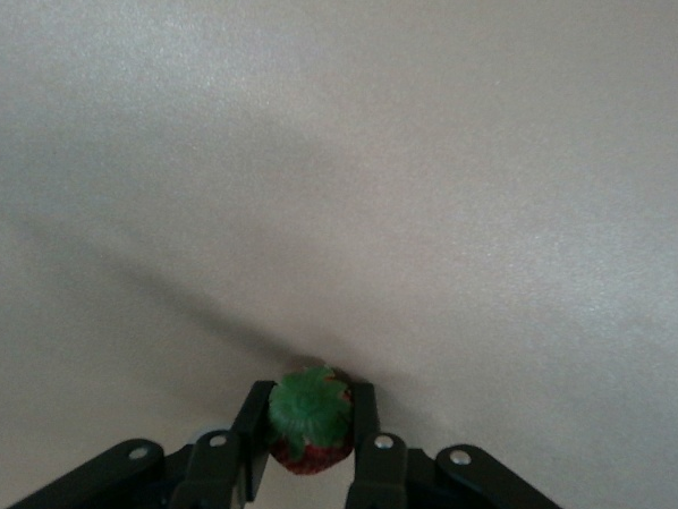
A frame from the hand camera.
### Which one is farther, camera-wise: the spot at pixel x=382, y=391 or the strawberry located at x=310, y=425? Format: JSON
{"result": "spot at pixel x=382, y=391"}

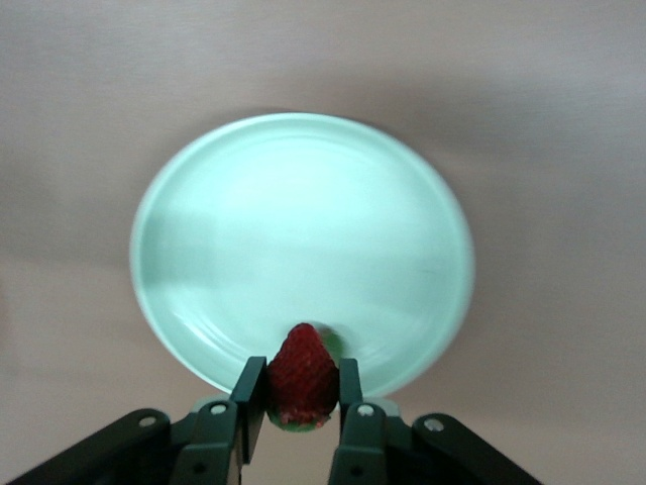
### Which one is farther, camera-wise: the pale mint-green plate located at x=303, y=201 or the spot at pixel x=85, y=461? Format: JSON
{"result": "pale mint-green plate located at x=303, y=201"}

